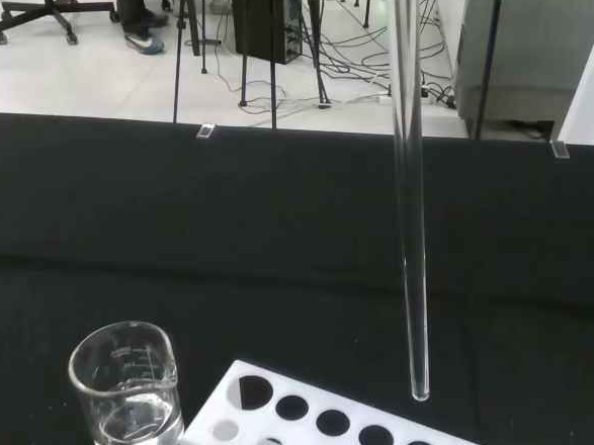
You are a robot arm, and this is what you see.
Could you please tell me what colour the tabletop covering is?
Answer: Black.
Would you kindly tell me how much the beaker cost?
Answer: Sorry, the photo can't show its price.
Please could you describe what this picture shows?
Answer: A long clear glass rod or tube hangs over a dark work surface with a glass beaker and a white board with round holes, while cables, thin stands and part of a wheeled chair are visible on the floor behind.
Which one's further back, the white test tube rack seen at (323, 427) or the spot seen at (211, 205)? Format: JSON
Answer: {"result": "spot seen at (211, 205)"}
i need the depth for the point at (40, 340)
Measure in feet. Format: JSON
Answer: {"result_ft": 1.9}
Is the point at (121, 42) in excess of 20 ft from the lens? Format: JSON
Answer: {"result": false}
